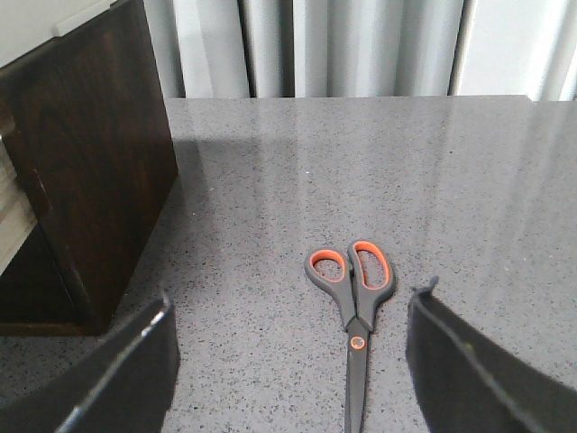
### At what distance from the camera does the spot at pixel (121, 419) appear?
Along the camera's viewing axis, the spot at pixel (121, 419) is 7.5 centimetres out.

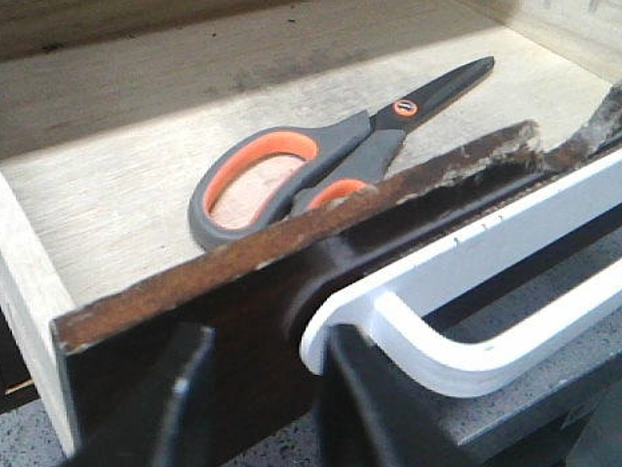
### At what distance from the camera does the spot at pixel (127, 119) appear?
Along the camera's viewing axis, the spot at pixel (127, 119) is 28.8 centimetres out.

